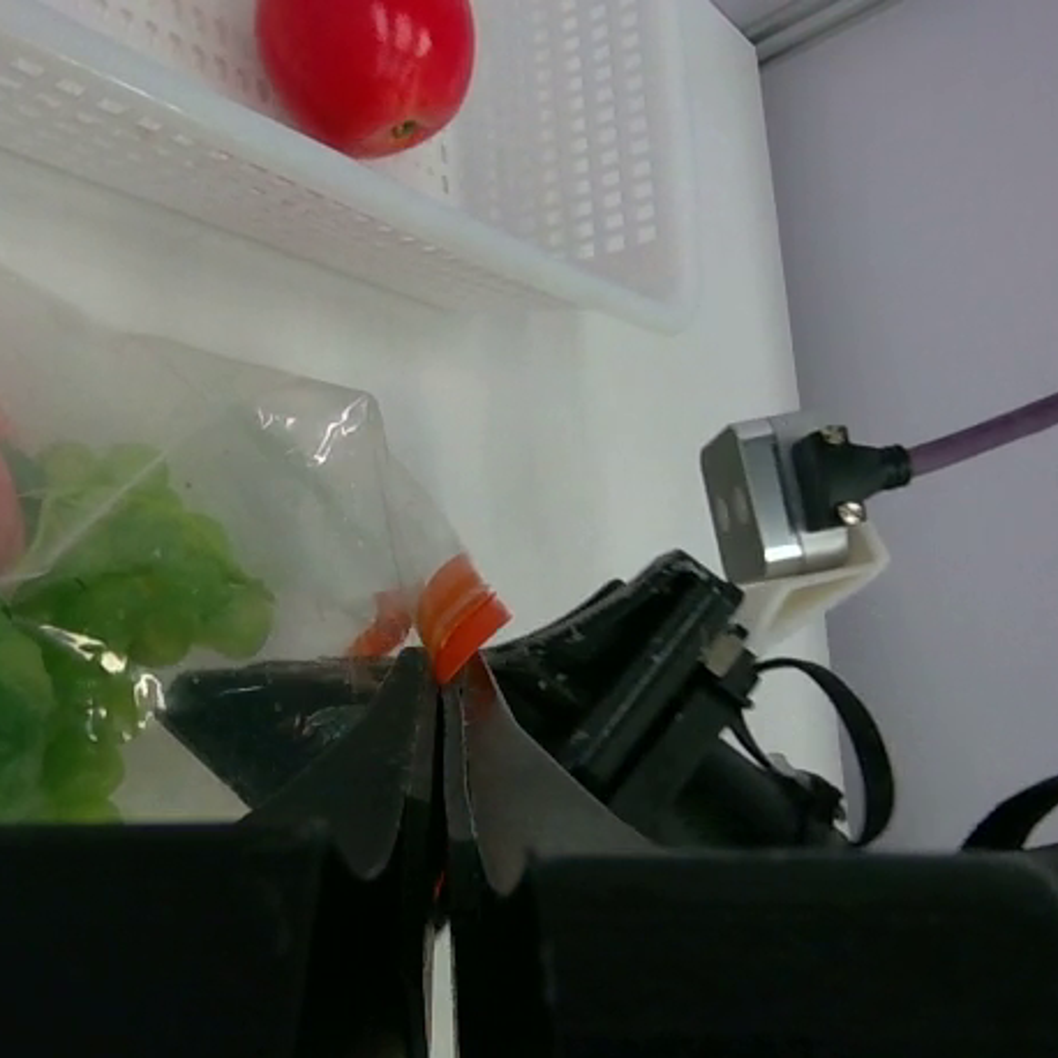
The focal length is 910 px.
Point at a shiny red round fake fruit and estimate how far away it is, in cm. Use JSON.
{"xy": [368, 75], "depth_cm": 30.8}
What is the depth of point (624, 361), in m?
0.532
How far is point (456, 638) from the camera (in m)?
0.129
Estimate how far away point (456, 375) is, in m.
0.420
